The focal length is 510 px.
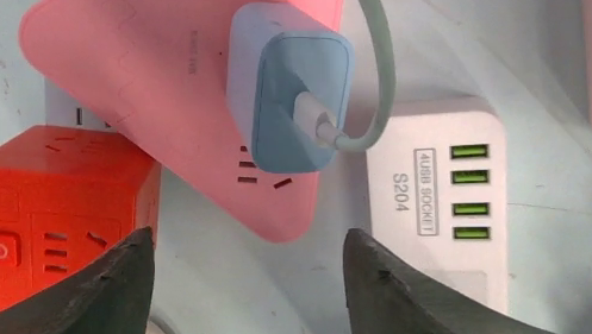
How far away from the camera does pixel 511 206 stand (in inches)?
8.67

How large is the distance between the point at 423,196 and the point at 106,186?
11.5 centimetres

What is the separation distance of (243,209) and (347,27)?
0.086m

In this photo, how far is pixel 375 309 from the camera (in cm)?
10.6

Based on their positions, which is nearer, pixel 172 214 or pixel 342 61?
pixel 342 61

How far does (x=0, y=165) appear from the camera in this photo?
16.6 centimetres

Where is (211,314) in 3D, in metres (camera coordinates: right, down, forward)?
(-0.045, 0.079, 0.270)

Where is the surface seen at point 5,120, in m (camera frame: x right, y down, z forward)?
(-0.159, -0.025, 0.268)

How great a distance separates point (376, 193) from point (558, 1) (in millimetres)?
97

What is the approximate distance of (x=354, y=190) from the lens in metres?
0.234

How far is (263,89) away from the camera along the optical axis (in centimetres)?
14.0

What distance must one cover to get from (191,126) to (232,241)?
8.2 centimetres

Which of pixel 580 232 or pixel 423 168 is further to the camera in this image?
pixel 580 232

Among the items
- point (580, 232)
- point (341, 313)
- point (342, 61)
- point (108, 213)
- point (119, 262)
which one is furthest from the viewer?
point (341, 313)

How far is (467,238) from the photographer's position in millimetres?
198

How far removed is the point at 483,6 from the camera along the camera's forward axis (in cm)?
20.3

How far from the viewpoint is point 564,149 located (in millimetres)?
210

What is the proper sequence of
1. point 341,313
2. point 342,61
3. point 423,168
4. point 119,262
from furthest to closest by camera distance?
1. point 341,313
2. point 423,168
3. point 342,61
4. point 119,262

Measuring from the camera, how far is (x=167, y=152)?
0.636ft

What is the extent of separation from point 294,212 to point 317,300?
66 mm

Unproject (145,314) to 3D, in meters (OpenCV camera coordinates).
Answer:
(-0.038, 0.038, 0.127)

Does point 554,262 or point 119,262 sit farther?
point 554,262

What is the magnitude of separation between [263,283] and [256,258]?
1.4 centimetres
